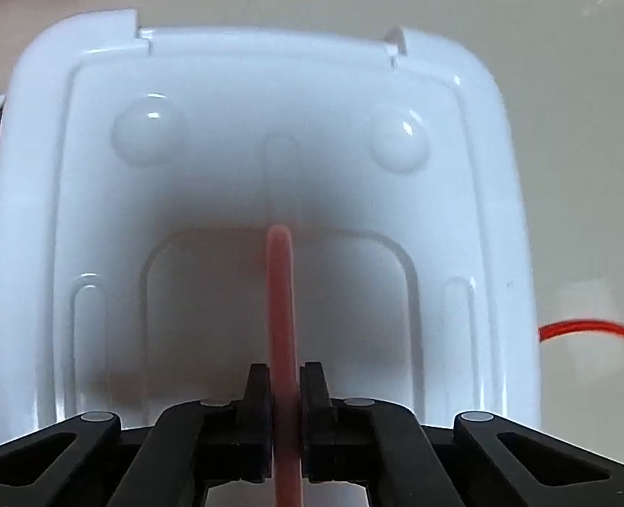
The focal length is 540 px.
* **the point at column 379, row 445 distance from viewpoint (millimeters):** 84
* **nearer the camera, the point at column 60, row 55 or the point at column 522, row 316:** point at column 60, row 55
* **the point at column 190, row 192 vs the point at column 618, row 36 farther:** point at column 618, row 36
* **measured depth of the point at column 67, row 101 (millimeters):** 146
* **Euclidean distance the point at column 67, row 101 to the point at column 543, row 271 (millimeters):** 245
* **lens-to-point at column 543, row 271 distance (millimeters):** 278
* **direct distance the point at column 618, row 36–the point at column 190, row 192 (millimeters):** 352
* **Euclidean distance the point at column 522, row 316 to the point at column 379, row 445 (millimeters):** 103
